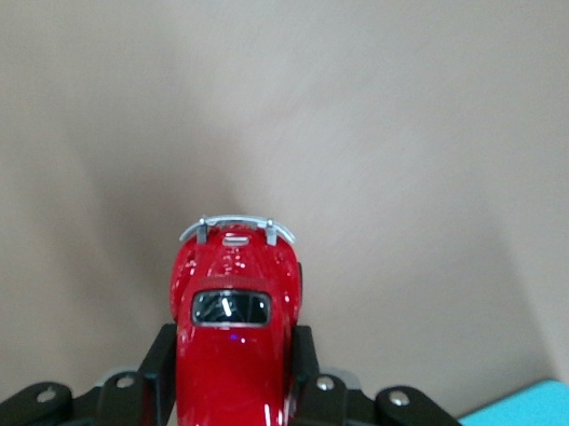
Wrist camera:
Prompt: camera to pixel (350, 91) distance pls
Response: Roughly 227 mm

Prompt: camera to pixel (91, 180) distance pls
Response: Roughly 219 mm

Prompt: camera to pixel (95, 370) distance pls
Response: Roughly 235 mm

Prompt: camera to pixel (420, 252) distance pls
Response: Roughly 247 mm

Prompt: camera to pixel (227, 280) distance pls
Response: Roughly 129 mm

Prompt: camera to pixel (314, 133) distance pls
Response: Roughly 229 mm

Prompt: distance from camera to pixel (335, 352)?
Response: Roughly 251 mm

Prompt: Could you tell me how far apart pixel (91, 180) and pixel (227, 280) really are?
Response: Roughly 130 mm

